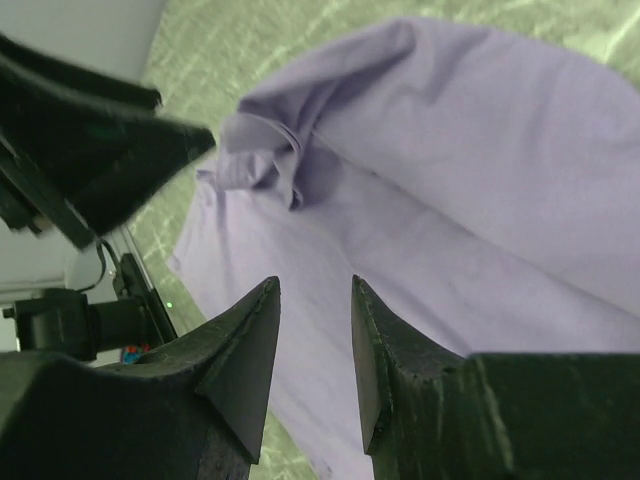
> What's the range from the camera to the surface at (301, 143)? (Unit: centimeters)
30.7 centimeters.
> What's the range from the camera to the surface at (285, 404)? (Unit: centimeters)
35.2 centimeters.
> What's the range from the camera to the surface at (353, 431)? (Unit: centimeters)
30.2 centimeters.
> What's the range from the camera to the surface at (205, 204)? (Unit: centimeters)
43.5 centimeters.
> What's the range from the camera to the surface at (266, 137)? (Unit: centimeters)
29.1 centimeters.
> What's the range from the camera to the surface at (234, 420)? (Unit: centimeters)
8.4 centimeters.
